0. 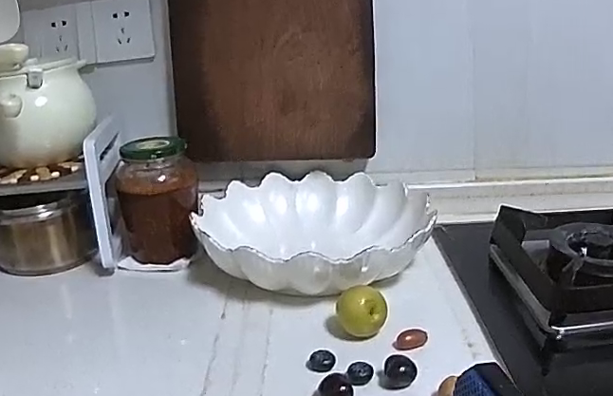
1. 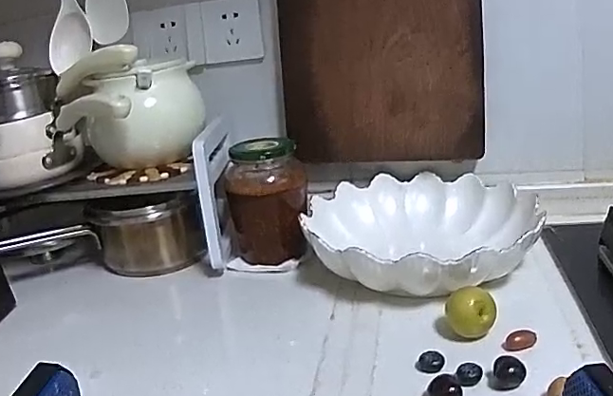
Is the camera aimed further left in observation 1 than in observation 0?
yes

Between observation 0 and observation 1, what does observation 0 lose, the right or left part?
left

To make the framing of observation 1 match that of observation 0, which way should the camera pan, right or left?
right

